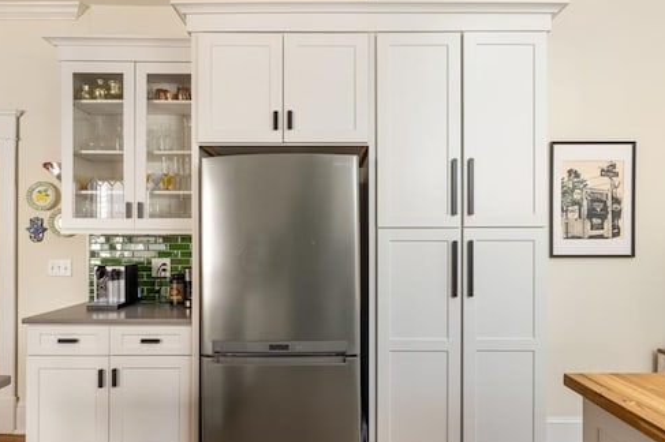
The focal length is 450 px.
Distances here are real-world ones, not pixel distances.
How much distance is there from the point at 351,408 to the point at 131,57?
7.60 ft

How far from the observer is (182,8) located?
2304mm

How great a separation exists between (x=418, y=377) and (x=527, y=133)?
4.47ft

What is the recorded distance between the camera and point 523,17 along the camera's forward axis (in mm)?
2320

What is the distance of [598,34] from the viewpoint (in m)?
2.78

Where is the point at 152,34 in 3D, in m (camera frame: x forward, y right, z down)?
(3.00, -1.18, -1.21)

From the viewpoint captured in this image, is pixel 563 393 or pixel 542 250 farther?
pixel 563 393

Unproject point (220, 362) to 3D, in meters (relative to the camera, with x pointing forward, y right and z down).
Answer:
(2.13, -0.54, 0.68)

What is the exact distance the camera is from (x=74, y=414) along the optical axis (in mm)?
2285

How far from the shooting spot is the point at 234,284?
213cm

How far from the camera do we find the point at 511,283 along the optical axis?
228cm

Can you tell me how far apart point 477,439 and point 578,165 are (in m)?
1.69

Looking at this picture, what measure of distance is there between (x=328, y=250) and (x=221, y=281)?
1.74 ft

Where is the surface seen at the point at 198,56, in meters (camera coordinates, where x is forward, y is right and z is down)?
(2.33, -0.68, -0.83)

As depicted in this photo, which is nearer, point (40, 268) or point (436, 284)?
point (436, 284)

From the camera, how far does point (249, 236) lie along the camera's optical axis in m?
2.14

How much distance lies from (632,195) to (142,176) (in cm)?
293

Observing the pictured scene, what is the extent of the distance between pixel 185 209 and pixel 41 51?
1.50m

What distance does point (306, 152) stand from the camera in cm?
252

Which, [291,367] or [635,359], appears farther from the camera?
[635,359]

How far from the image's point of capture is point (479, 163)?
90.6 inches
